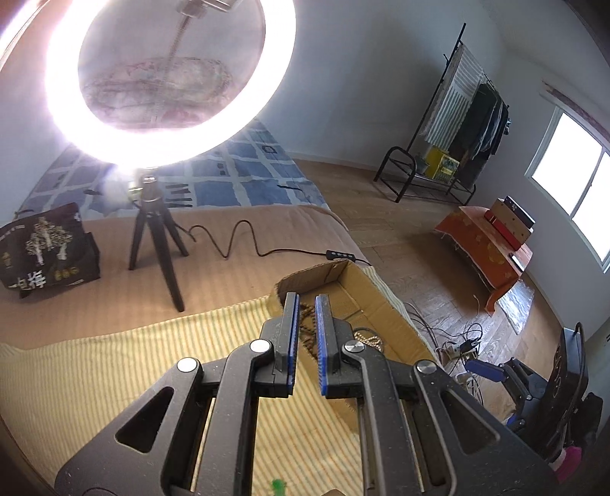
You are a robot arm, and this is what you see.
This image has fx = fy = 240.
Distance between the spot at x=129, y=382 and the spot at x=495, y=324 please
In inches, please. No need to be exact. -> roughly 65 inches
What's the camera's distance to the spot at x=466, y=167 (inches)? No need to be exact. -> roughly 75 inches
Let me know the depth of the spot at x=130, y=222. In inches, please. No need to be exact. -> roughly 16 inches
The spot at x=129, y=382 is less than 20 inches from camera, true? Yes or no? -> yes
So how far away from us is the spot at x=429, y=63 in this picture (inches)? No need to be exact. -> roughly 57 inches
